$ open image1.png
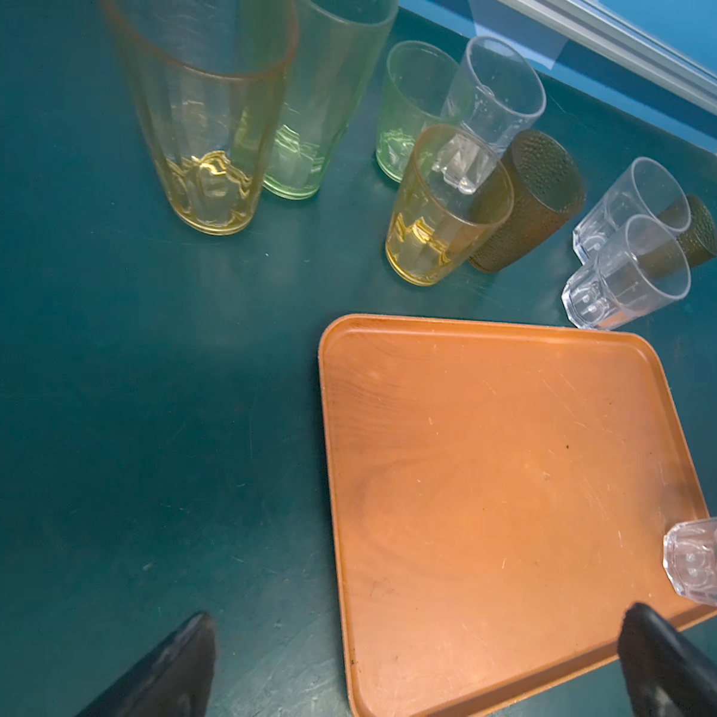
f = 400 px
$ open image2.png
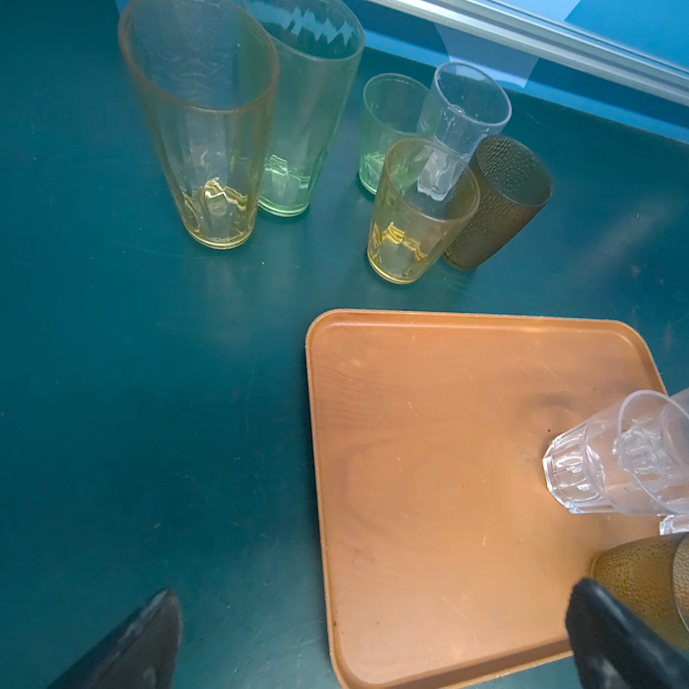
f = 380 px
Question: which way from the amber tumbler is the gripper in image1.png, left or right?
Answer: left

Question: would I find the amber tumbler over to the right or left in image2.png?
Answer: right

